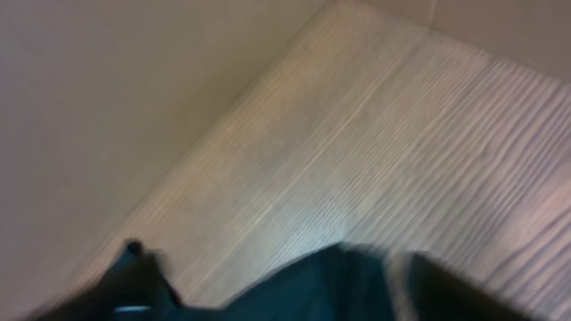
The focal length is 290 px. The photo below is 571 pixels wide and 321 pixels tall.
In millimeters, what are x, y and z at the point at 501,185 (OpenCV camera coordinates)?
(230, 28, 301)

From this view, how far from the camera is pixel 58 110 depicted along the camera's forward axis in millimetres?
277

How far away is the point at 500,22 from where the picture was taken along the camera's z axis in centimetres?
33.4

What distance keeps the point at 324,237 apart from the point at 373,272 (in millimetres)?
65

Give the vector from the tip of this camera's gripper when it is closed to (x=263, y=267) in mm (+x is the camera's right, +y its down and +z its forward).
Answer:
(-23, 96, 253)

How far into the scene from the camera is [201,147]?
1.450 feet

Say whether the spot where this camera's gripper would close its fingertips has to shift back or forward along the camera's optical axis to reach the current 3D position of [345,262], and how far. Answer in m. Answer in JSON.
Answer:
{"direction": "forward", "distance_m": 0.219}

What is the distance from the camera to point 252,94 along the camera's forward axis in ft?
1.472

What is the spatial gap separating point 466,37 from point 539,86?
0.103 metres

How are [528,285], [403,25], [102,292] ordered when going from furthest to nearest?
[403,25], [528,285], [102,292]

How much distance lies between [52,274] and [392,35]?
0.575 m

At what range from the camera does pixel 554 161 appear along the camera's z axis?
0.294 m

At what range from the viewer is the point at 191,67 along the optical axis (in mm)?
359

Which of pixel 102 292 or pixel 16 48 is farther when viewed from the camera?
pixel 16 48

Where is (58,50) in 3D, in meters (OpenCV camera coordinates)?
(-0.197, -0.095, 0.251)

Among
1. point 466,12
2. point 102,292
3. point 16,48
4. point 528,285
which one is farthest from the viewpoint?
point 466,12

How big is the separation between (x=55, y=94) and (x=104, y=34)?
0.073 m

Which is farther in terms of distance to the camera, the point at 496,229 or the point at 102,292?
the point at 496,229

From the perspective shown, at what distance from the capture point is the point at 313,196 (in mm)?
360

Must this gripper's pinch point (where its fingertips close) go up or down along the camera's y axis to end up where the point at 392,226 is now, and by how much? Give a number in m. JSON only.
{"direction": "down", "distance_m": 0.039}

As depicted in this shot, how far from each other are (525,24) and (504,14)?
0.080 feet

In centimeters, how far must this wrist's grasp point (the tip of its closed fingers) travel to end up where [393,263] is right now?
25.2

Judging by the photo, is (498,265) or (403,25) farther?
(403,25)

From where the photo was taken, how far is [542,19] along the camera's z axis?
304 millimetres

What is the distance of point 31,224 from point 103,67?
7.93 inches

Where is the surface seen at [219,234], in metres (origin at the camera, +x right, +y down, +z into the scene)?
(-0.083, 0.099, 0.381)

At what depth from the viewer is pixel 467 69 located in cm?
35.7
